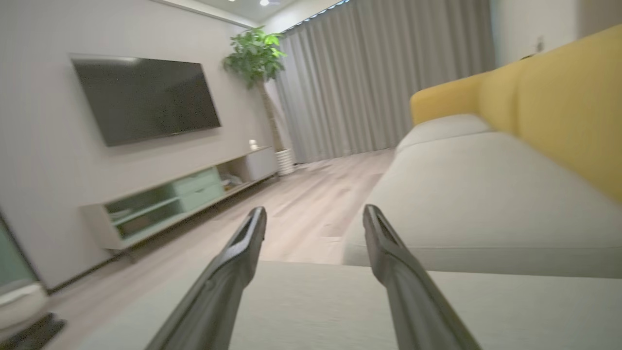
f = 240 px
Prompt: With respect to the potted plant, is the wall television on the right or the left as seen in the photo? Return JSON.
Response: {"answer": "left"}

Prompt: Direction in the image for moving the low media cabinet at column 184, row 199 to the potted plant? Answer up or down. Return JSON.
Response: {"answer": "up"}

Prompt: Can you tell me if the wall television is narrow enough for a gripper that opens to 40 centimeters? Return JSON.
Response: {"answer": false}

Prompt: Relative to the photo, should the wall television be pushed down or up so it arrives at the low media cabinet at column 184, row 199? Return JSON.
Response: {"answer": "down"}

